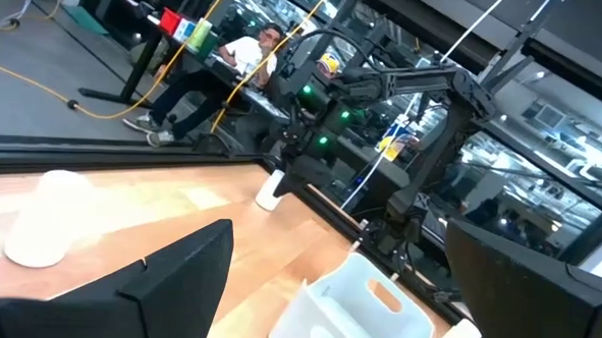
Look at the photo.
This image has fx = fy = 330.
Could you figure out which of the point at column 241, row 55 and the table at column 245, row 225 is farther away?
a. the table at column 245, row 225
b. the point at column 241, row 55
b
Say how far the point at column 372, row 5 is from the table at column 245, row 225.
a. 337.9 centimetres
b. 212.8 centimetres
a
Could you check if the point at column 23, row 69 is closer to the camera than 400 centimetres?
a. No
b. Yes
b
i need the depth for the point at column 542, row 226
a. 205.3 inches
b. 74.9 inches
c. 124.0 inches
c
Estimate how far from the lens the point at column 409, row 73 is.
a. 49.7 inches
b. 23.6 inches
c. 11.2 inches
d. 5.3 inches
b
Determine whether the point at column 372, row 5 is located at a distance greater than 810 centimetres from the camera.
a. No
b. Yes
a
